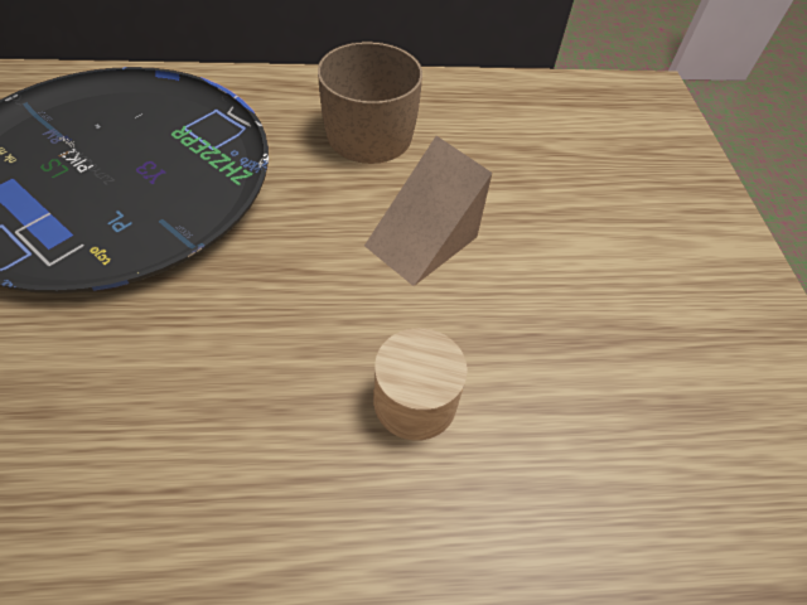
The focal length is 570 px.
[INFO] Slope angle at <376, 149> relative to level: 83°
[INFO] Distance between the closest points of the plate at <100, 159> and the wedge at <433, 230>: 74 mm
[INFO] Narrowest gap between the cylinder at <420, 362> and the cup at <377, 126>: 160 mm
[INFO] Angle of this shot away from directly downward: 36°
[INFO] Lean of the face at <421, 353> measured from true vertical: 90°
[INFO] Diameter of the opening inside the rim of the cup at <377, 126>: 66 mm
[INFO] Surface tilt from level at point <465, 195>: 43°
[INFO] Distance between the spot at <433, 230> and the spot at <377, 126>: 88 mm
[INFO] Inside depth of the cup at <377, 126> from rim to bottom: 47 mm
